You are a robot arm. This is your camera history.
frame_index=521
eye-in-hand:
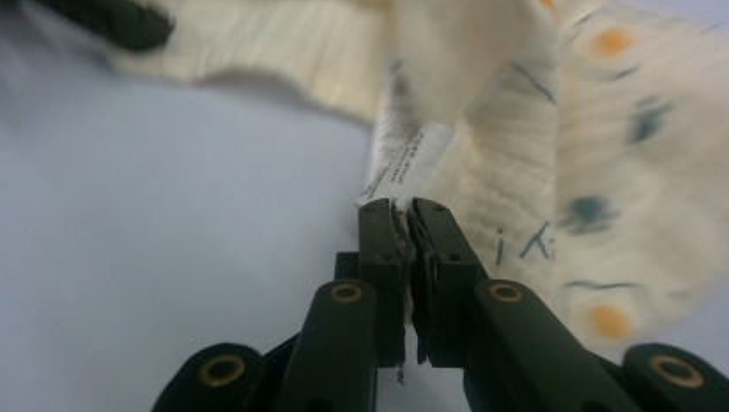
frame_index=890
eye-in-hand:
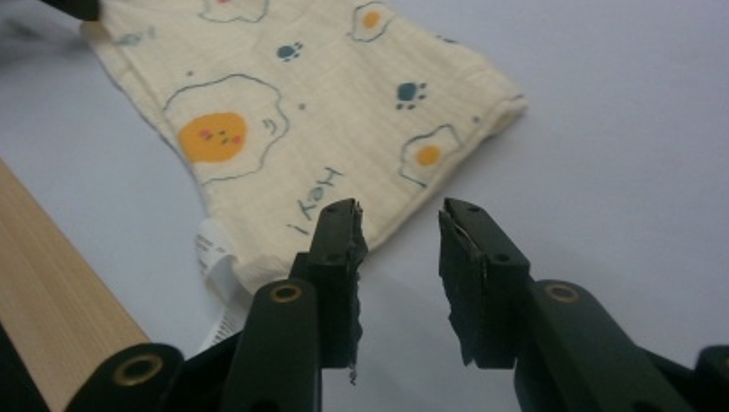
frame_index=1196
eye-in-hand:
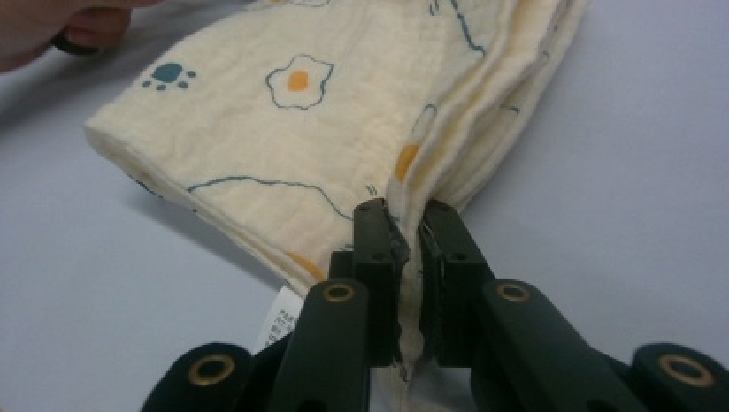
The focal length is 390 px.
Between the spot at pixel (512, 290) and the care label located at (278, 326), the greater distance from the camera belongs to the care label located at (278, 326).
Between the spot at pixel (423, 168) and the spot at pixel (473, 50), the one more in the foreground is the spot at pixel (423, 168).
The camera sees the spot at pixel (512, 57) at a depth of 123 mm.
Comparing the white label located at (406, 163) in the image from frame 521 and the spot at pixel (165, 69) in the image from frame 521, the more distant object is the spot at pixel (165, 69) in the image from frame 521.
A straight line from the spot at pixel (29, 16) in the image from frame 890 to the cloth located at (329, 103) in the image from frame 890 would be 284 mm long.
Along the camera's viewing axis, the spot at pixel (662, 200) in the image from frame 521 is 136 mm out.
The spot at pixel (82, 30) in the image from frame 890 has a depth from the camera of 283 mm.
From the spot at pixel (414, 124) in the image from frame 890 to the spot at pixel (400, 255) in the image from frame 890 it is 67 mm.
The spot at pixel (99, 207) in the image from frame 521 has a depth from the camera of 136 mm.
